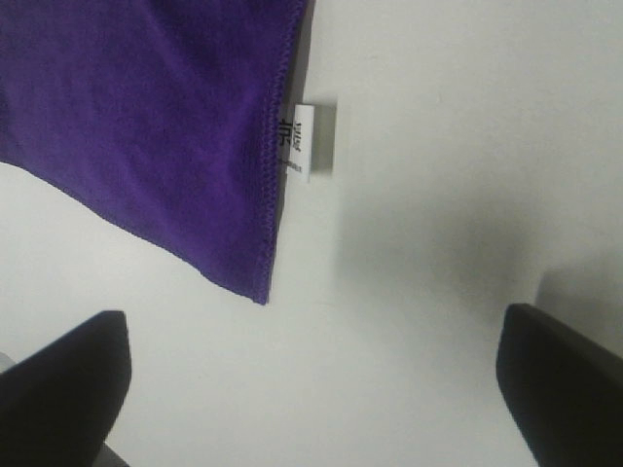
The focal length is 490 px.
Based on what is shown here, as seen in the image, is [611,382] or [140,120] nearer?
[611,382]

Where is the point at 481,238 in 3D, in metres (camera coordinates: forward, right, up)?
(0.133, 0.046, -0.006)

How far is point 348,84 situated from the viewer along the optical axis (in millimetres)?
146

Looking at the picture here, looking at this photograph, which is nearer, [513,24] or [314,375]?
[513,24]

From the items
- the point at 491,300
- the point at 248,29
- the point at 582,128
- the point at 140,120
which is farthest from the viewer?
the point at 140,120

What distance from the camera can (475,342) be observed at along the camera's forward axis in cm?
14.1

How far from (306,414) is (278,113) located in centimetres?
11.5

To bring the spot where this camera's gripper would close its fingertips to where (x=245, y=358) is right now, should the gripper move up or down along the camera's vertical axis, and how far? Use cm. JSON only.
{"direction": "down", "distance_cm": 2.7}

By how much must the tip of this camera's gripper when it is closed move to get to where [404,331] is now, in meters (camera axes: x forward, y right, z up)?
(0.034, 0.029, -0.005)

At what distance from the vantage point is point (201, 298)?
210 millimetres

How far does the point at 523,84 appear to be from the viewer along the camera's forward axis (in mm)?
119

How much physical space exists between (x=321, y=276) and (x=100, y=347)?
80mm

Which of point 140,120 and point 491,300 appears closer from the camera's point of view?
point 491,300

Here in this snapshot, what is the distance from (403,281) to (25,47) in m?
0.22

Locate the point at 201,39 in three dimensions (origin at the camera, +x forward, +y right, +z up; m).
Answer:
(0.174, -0.039, 0.063)

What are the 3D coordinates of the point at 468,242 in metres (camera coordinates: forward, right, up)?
(0.135, 0.044, -0.007)

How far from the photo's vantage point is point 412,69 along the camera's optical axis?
0.13 meters

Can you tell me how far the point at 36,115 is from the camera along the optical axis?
0.823 ft

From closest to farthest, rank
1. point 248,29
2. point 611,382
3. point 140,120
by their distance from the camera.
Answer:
point 611,382 → point 248,29 → point 140,120

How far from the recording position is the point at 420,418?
0.16 m

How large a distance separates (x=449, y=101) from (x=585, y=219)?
0.04 meters

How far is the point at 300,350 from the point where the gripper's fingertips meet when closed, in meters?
0.07

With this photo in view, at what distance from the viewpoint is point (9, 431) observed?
75mm

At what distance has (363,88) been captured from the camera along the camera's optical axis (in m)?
0.14

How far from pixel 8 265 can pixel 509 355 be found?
32.5cm

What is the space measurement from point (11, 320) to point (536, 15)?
0.37 metres

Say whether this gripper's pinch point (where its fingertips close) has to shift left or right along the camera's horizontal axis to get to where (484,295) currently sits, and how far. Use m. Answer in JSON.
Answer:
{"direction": "right", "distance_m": 0.048}
